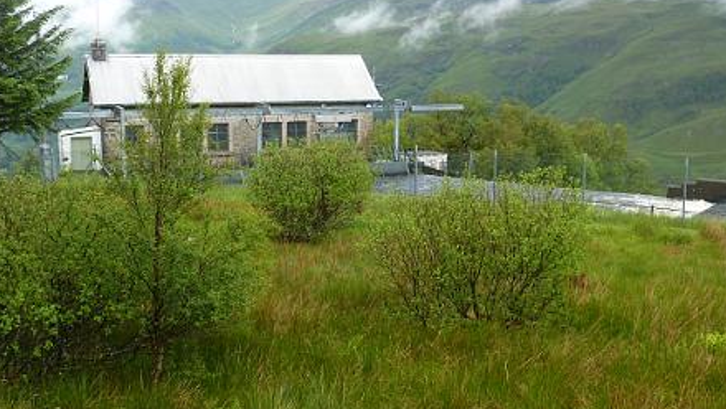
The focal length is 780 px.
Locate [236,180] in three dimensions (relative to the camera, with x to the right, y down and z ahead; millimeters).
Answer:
(-5545, -1044, 34301)

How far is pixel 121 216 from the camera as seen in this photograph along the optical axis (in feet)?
27.4

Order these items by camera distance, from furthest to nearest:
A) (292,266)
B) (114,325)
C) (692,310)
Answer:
1. (292,266)
2. (692,310)
3. (114,325)

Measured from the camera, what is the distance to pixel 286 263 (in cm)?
1426

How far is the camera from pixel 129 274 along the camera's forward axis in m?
8.36

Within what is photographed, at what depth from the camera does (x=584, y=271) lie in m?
14.0

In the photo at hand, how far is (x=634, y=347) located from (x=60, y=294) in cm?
677

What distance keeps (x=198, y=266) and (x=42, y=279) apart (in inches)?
62.7

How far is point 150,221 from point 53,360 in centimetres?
190

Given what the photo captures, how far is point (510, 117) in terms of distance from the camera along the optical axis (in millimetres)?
56569

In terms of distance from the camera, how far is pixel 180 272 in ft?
27.6

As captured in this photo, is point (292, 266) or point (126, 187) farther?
point (292, 266)

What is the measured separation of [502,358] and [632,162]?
7318 centimetres

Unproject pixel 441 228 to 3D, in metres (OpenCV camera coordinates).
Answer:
(1.05, 0.32, 10.46)

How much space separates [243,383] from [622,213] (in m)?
18.3

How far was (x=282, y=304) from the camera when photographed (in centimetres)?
1100

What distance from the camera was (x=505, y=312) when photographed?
34.2 ft

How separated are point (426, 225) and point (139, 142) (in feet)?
13.6

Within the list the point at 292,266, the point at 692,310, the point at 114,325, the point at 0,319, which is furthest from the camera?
the point at 292,266

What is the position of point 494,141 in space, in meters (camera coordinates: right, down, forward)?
(8.59, -4.15, 51.19)

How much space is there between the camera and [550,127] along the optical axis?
2409 inches

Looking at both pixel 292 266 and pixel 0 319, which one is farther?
pixel 292 266
